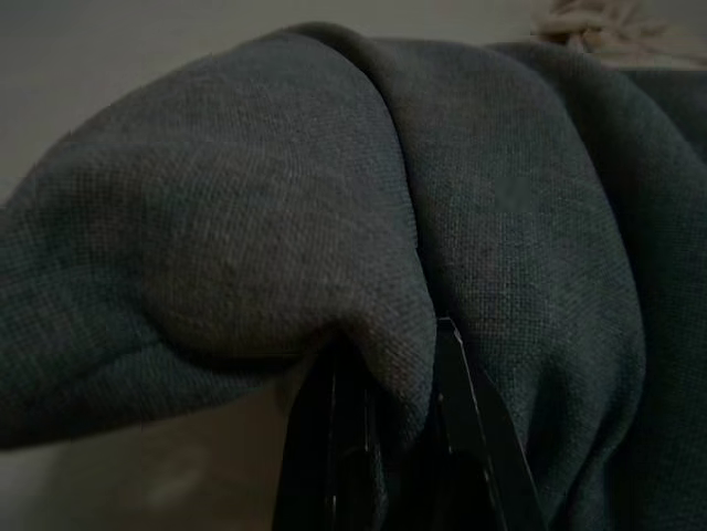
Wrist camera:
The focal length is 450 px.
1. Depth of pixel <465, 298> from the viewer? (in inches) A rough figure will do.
Maybe 3 in.
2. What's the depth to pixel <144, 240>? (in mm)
It's 68 mm away.
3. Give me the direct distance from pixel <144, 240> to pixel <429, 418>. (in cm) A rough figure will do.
The distance is about 5 cm.
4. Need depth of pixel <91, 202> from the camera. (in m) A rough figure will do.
It's 0.07 m away.
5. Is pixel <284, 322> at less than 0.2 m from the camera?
yes
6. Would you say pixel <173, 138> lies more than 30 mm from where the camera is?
yes
